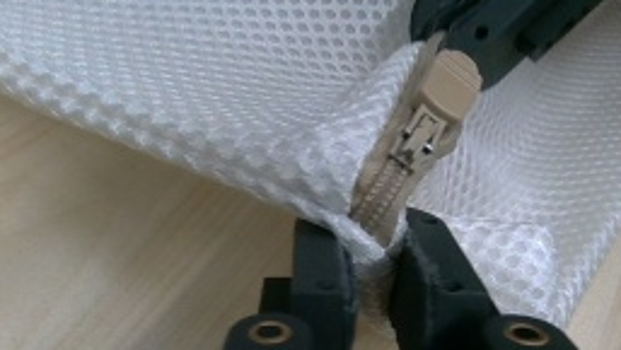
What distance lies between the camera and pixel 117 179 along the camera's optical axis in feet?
0.468

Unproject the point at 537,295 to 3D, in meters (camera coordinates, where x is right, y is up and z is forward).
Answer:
(0.042, -0.022, 0.095)

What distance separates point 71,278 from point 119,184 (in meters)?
0.029

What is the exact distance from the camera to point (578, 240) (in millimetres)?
135

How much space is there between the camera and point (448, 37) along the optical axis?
0.118 metres

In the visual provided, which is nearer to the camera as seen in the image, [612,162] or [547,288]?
[547,288]

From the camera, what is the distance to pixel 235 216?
0.144 meters

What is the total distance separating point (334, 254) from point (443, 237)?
2.0cm

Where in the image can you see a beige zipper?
[419,131]

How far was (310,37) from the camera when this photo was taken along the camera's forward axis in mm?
167

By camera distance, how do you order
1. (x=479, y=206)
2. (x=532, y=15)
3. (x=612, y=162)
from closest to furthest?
(x=532, y=15) → (x=479, y=206) → (x=612, y=162)

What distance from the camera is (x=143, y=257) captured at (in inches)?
5.20

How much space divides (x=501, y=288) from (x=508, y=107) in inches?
3.75

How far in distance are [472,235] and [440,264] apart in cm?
2.4

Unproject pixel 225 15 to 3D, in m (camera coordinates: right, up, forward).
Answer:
(-0.026, 0.049, 0.167)

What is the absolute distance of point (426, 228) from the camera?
91 mm

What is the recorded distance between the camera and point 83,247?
0.428 ft

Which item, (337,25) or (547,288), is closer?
(547,288)
